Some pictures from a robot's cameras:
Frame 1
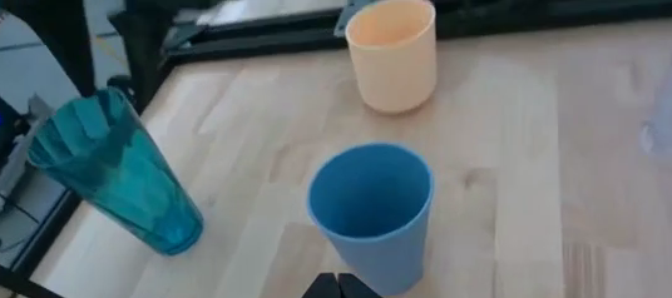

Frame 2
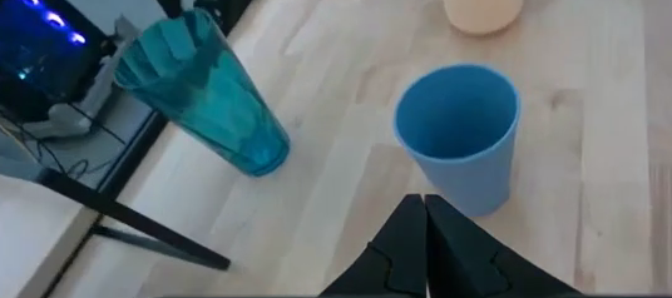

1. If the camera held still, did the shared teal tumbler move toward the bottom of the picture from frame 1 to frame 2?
no
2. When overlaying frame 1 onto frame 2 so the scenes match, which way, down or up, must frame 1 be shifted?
up
